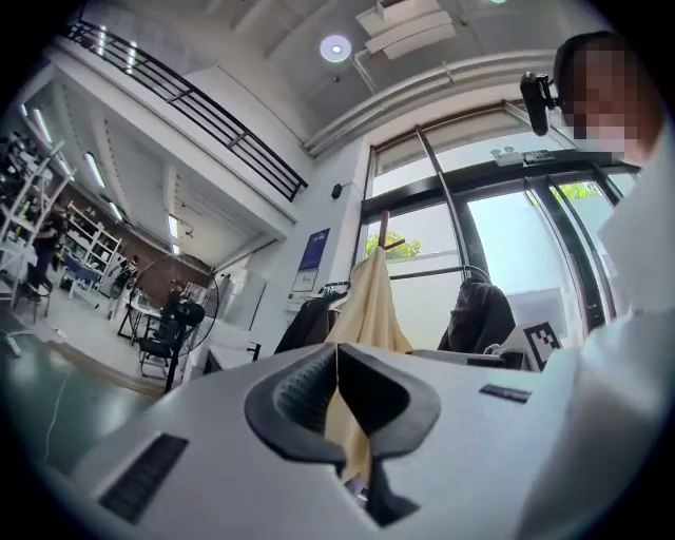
From the viewpoint of this photo, the surface at (303, 161) is 3.07 metres away.
The camera is separated from the surface at (313, 120) by 2.99 metres.
In camera coordinates, the surface at (290, 239) has a depth of 2.14 metres.
Comparing the surface at (219, 244) and the surface at (424, 250), the smaller distance from the camera belongs to the surface at (424, 250).
